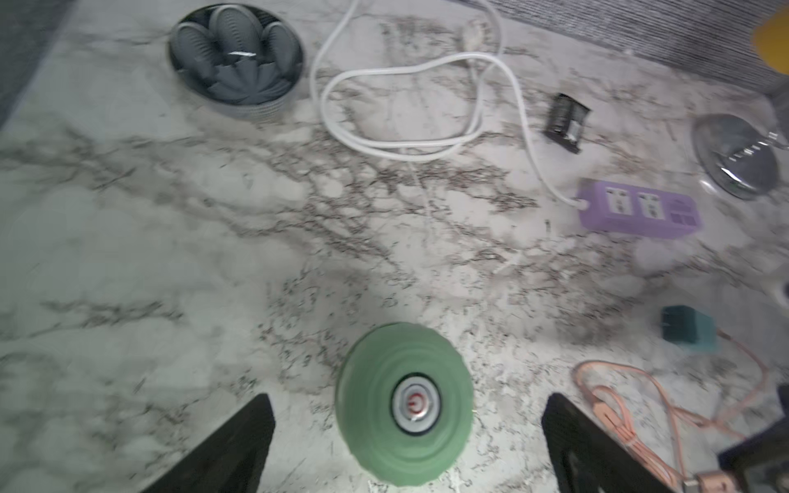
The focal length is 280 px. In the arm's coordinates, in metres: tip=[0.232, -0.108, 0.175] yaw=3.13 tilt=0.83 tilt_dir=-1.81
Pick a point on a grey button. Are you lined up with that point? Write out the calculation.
Grey button: pixel (414, 406)
Going straight down, the gripper lands at: (382, 389)
Gap right in the image ≈ 0.018 m
Gap up in the image ≈ -0.008 m
Image right, in the arm's axes = (cos(yaw), sin(yaw)) = (cos(3.13), sin(3.13)) = (-1.000, 0.012)
Image up, in the arm's axes = (-sin(yaw), cos(yaw)) = (-0.012, -1.000)
Move = gap right × image right + gap up × image up = 0.018 × (-1.000, 0.012) + (-0.008) × (-0.012, -1.000) = (-0.018, 0.008) m
New position = tip + move = (0.232, -0.108) + (-0.018, 0.008) = (0.214, -0.100) m
Distance to move = √((-0.018)² + 0.008²) = 0.01970 m
Lined up (within 0.02 m)? 0.01970 < 0.02, so yes
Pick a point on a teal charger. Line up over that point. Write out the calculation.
Teal charger: pixel (687, 331)
Going straight down, the gripper lands at: (382, 389)
Gap right in the image ≈ 0.362 m
Gap up in the image ≈ 0.035 m
Image right, in the arm's axes = (cos(yaw), sin(yaw)) = (cos(3.13), sin(3.13)) = (-1.000, 0.012)
Image up, in the arm's axes = (-sin(yaw), cos(yaw)) = (-0.012, -1.000)
Move = gap right × image right + gap up × image up = 0.362 × (-1.000, 0.012) + 0.035 × (-0.012, -1.000) = (-0.362, -0.031) m
New position = tip + move = (0.232, -0.108) + (-0.362, -0.031) = (-0.130, -0.139) m
Distance to move = √((-0.362)² + (-0.031)²) = 0.363 m
Lined up already (within 0.02 m)? 0.363 ≥ 0.02, so no
